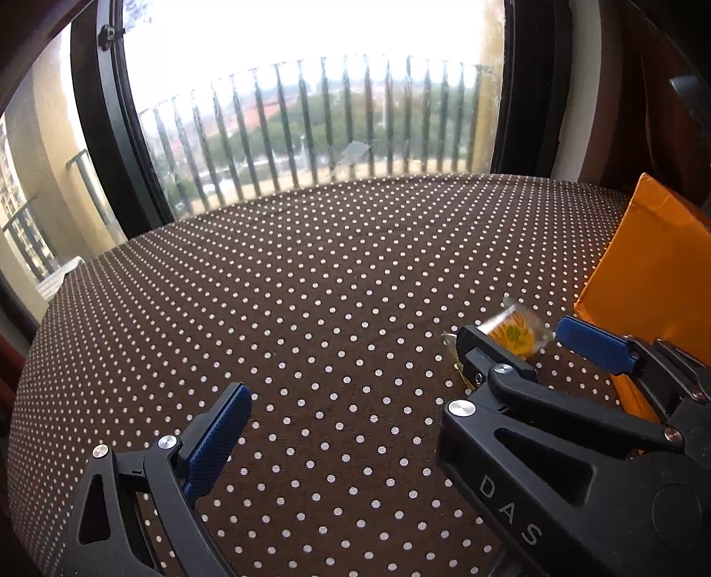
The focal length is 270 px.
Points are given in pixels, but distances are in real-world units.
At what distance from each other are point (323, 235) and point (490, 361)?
0.17m

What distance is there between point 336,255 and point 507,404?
164 millimetres

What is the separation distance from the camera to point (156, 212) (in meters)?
0.36

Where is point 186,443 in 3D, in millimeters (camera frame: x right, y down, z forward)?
(-53, 41, 64)

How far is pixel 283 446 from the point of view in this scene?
0.11 metres

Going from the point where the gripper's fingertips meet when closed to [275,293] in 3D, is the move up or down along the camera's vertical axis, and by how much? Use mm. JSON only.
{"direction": "up", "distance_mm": 45}

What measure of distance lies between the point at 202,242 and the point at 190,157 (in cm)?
26.3

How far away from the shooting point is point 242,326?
16.3cm

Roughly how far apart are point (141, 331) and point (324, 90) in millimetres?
416

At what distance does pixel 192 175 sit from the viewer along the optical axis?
0.38m

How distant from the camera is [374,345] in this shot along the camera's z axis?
0.15m

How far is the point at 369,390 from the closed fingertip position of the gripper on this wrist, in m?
0.009

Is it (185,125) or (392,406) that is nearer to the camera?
(392,406)

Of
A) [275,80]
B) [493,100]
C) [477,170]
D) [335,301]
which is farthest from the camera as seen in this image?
[477,170]

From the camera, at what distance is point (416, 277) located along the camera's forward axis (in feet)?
0.61

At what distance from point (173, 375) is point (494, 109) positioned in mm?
614

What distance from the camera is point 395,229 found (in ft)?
0.74

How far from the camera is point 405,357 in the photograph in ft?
0.48

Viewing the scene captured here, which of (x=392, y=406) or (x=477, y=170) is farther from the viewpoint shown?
(x=477, y=170)

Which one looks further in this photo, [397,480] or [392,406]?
[392,406]

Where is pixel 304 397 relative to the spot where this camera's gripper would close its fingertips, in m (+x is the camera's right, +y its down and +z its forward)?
(-0.027, 0.010, 0.001)

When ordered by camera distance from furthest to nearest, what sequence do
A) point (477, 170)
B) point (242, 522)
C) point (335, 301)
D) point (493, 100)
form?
point (477, 170) → point (493, 100) → point (335, 301) → point (242, 522)

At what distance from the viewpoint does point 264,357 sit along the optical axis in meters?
0.15

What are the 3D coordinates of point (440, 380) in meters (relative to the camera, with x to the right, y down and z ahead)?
(0.042, 0.037, 0.135)

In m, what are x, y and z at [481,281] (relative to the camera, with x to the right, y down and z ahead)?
(0.086, -0.019, 0.181)

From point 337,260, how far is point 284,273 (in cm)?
4.0

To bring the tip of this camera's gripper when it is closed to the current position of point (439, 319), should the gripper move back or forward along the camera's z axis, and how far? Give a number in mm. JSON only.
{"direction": "forward", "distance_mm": 30}
